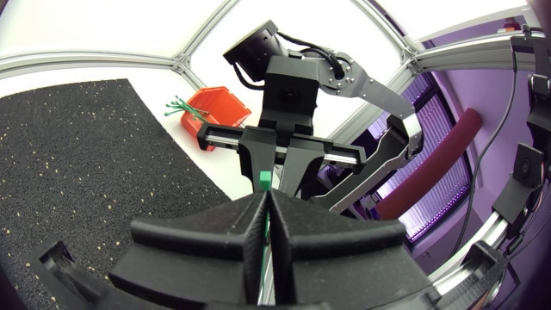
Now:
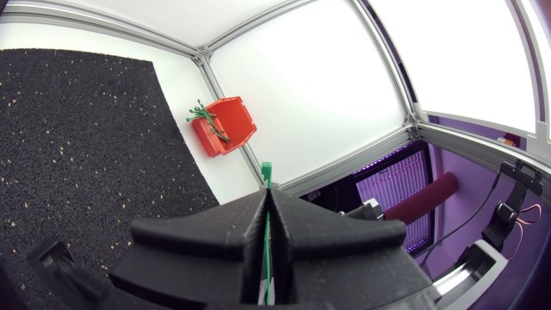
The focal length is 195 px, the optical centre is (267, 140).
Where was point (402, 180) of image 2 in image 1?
[426, 130]
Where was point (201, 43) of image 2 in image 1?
[176, 52]
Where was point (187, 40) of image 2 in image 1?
[160, 53]
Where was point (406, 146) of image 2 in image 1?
[418, 93]
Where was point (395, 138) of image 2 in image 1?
[398, 78]
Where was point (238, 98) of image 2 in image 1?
[224, 88]
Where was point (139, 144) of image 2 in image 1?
[123, 148]
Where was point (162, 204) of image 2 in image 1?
[153, 201]
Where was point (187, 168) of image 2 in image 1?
[179, 164]
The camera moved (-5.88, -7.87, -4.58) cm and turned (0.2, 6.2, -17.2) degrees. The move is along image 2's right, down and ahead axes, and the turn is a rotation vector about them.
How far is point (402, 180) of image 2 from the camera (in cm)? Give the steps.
In image 1: (426, 130)
Lens distortion: too large to triangulate
Estimated depth: about 237.7 cm
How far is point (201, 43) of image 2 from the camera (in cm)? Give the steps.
In image 1: (176, 52)
Lens distortion: too large to triangulate
Estimated depth: about 74.0 cm
